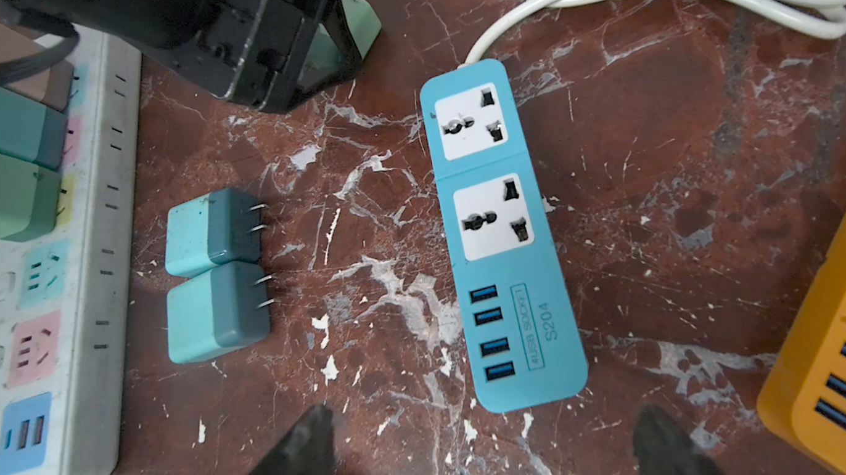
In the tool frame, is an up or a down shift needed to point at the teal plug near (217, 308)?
down
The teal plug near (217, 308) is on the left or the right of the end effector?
left
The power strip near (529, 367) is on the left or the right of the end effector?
right
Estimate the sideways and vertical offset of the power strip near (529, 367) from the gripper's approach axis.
2.0 cm right / 5.6 cm down
